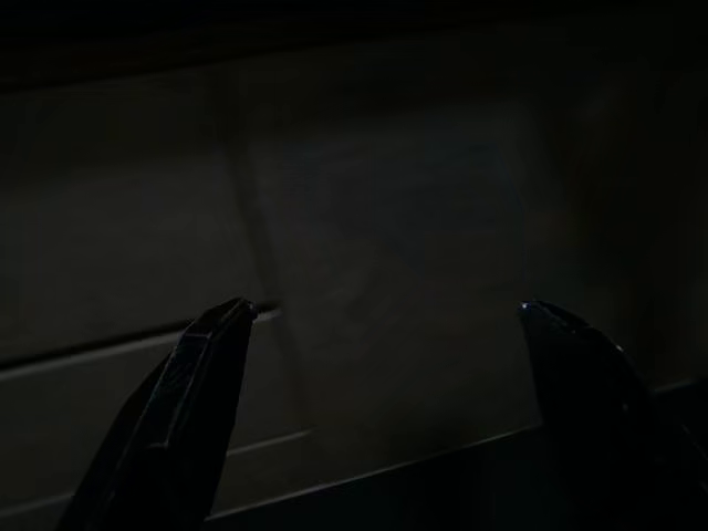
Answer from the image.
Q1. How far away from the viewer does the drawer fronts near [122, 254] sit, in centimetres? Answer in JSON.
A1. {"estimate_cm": 26.5}

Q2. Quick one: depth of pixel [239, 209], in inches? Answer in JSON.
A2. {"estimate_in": 10.4}

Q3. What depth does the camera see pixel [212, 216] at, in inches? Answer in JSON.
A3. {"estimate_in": 10.4}

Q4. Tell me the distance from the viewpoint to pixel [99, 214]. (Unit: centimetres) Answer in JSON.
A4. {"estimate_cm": 24.0}

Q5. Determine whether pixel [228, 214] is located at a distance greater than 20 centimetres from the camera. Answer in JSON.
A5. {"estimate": true}

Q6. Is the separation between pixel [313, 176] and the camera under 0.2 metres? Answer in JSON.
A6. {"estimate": false}

